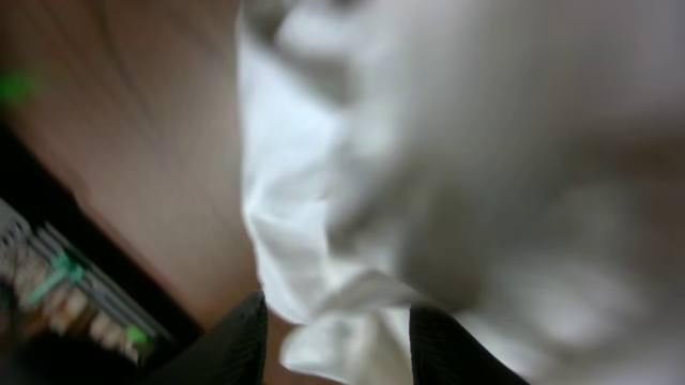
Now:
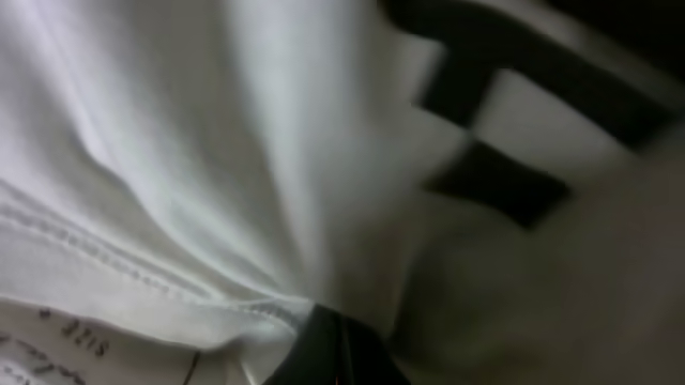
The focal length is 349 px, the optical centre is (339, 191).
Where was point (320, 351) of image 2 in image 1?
on the gripper
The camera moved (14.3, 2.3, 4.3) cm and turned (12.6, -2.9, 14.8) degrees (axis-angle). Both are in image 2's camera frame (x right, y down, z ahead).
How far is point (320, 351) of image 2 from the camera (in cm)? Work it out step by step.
Match in image 1: it moves with the camera, so can't triangulate
Estimated depth ≈ 6.3 cm
